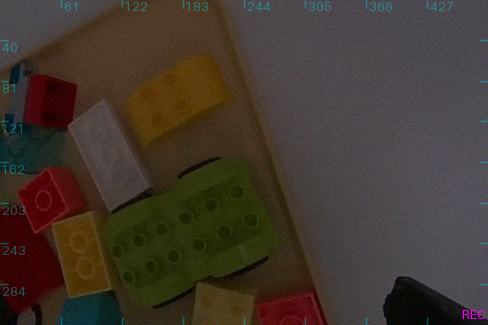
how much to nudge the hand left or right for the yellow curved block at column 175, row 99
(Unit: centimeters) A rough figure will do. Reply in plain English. My estimate is 1 cm left.
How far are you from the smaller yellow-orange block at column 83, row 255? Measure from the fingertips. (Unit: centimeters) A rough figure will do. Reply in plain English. The smaller yellow-orange block at column 83, row 255 is 16 cm away.
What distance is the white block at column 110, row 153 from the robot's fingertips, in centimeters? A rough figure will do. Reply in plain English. Distance is 16 cm.
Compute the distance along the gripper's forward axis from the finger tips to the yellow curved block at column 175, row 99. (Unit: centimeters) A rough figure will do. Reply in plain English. About 14 cm.
